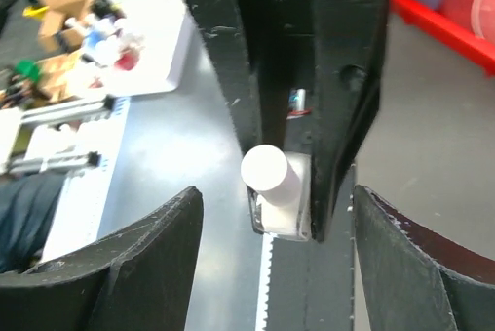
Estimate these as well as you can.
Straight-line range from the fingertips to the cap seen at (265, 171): 1.5 centimeters.
